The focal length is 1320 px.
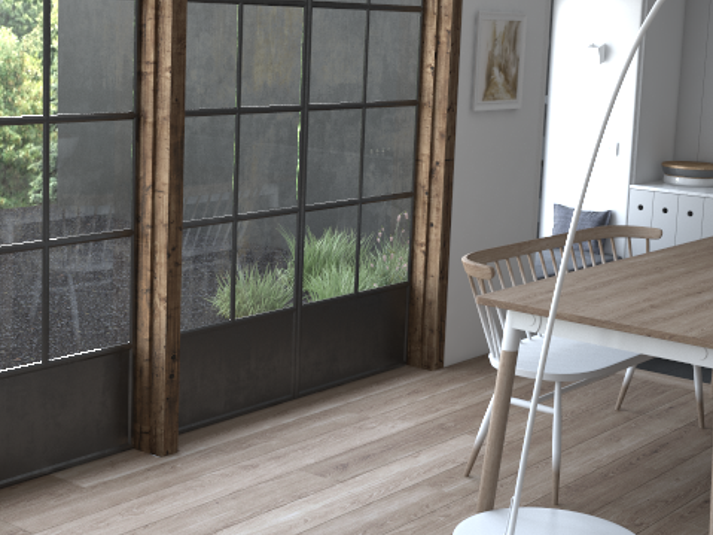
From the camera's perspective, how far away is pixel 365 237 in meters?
5.99

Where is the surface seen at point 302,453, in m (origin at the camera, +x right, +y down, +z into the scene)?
(-0.20, 0.71, 5.06)

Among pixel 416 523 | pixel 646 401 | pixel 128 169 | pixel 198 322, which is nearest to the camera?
pixel 416 523

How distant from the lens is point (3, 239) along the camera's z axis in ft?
14.4

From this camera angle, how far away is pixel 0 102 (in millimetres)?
4308

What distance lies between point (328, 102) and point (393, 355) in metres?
1.35

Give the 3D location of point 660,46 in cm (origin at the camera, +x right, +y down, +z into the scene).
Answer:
(179, -130, 775)

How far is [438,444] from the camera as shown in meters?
5.23

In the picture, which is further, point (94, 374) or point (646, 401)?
point (646, 401)

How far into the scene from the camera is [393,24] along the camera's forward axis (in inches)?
233

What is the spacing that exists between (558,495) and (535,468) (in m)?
0.28

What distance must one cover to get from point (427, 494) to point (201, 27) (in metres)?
1.94

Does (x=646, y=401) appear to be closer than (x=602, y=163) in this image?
Yes

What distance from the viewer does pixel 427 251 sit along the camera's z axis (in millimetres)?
6267

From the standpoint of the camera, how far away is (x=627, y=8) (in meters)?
7.58

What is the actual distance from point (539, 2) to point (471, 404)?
7.03ft

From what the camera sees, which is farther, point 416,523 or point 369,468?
point 369,468

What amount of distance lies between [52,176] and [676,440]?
2714 mm

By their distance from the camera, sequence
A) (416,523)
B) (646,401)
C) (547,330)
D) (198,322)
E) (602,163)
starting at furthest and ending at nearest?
1. (602,163)
2. (646,401)
3. (198,322)
4. (416,523)
5. (547,330)

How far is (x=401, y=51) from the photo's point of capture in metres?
6.00

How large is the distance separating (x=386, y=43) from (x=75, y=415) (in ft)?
7.32

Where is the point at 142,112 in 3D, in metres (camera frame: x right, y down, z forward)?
(-0.79, -0.57, 4.79)

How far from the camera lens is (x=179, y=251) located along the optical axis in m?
4.86
